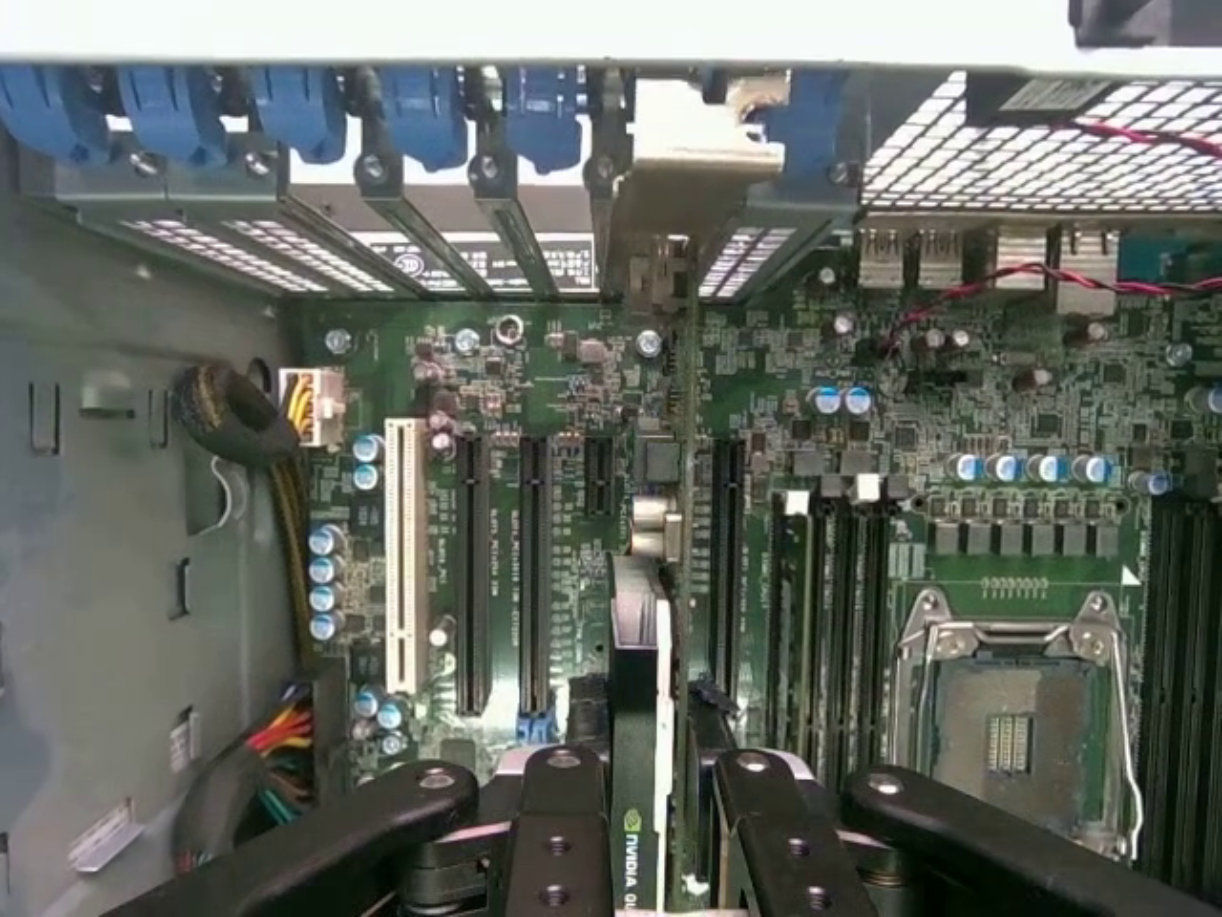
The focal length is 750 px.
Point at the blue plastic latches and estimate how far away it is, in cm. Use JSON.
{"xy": [285, 106], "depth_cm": 11.8}
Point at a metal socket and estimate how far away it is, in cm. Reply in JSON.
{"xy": [1014, 719], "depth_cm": 24.5}
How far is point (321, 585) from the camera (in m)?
0.24
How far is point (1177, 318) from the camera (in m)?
0.24
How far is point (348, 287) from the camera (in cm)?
22.0
